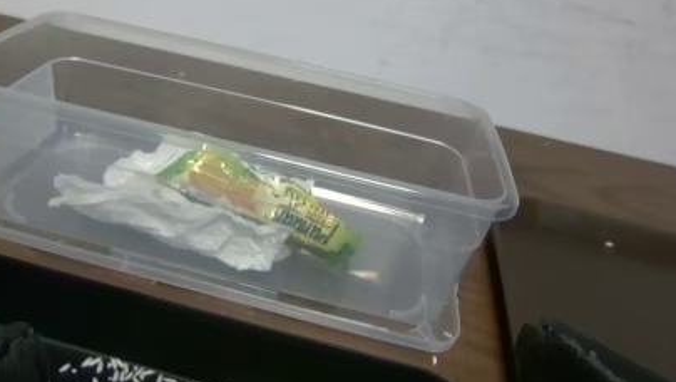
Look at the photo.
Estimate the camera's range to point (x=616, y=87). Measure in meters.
Approximately 0.611 meters.
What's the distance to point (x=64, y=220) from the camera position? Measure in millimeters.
Approximately 328 millimeters.
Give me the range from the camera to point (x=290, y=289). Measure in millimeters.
Approximately 333 millimeters.
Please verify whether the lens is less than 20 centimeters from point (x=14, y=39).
No.
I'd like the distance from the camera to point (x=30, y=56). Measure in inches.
Approximately 13.8 inches.
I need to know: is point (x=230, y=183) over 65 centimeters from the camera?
No.
